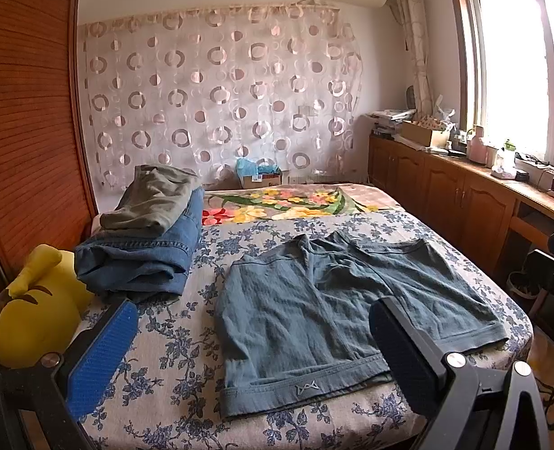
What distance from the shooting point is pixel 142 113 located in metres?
1.778

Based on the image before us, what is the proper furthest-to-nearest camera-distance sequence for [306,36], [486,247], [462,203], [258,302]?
[306,36] → [462,203] → [486,247] → [258,302]

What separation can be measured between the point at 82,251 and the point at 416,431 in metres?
0.461

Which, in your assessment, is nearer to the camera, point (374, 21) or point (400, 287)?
point (400, 287)

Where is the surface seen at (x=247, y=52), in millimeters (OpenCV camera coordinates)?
(-187, -1259, 1761)

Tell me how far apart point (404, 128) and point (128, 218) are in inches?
78.09

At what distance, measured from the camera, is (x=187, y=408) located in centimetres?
21.7

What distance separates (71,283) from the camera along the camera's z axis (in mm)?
489

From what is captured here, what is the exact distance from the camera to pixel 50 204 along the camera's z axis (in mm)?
762

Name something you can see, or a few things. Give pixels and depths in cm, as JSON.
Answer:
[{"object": "yellow plush toy", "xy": [34, 318], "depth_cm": 35.6}, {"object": "bed", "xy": [170, 372], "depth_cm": 25.3}, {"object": "pants", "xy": [332, 314], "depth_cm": 33.8}]

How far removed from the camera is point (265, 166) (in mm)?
2091

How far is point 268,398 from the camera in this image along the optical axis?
0.227 metres

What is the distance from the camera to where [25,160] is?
604 mm

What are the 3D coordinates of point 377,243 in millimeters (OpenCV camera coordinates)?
(191, 35, 505)

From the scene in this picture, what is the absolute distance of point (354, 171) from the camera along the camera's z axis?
89.26 inches

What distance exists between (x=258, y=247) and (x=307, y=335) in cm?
22.2

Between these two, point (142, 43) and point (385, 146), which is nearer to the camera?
point (142, 43)

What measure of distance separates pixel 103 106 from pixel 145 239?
195.3 cm
